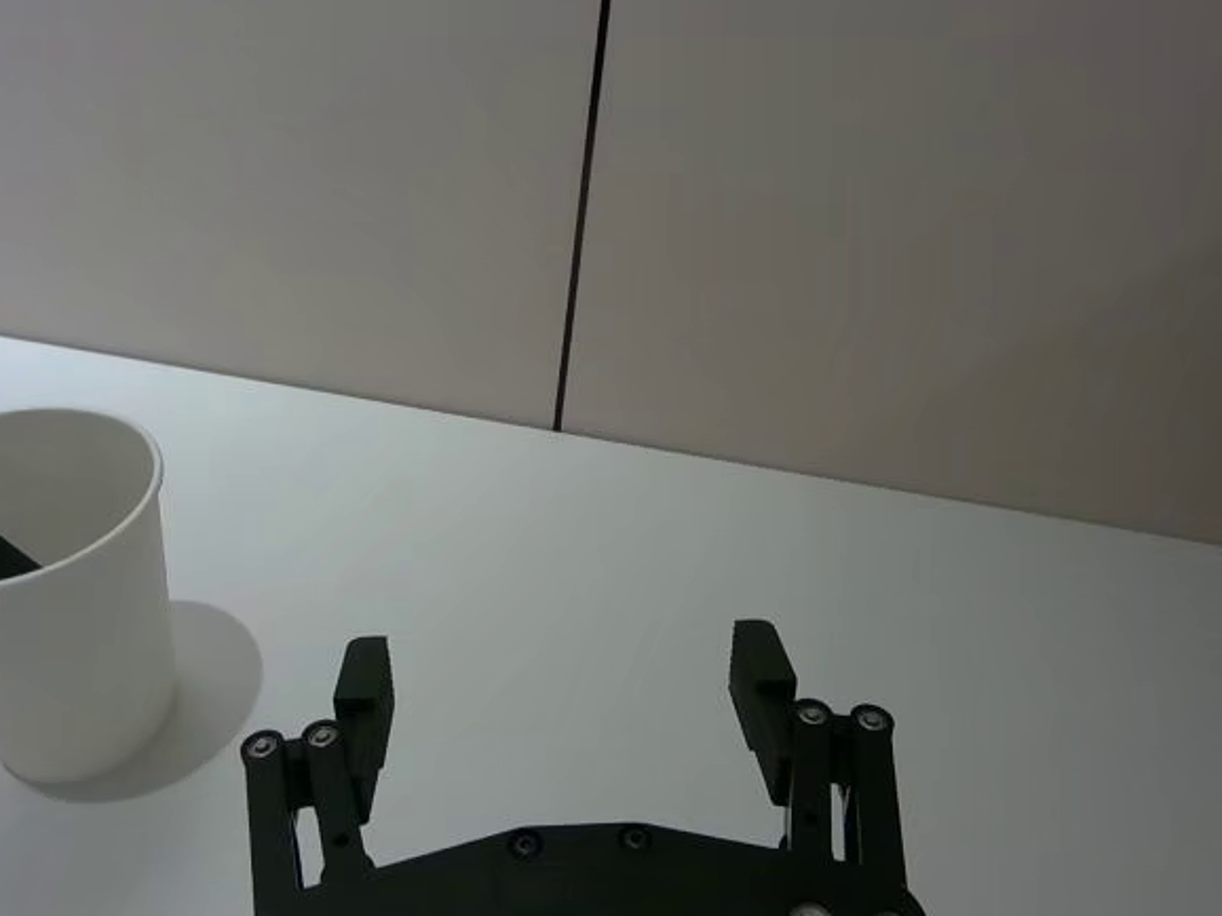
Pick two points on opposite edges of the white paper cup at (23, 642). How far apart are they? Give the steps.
True span ≈ 13.0 cm
Endpoints: (9, 413), (32, 780)
Apparent span = sqrt((32 - 9)^2 + (780 - 413)^2) = 368 px
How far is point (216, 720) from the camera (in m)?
0.33
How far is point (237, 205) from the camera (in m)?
0.45
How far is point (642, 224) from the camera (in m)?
0.41
